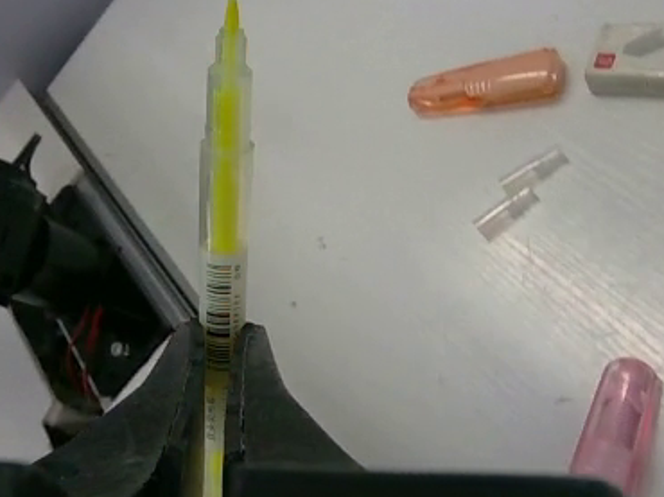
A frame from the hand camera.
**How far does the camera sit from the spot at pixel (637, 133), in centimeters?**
35.2

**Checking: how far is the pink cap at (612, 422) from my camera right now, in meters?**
0.303

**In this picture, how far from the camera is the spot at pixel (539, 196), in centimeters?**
36.7

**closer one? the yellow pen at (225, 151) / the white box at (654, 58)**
yellow pen

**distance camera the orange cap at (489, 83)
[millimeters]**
390

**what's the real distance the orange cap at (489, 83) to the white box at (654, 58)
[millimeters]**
80

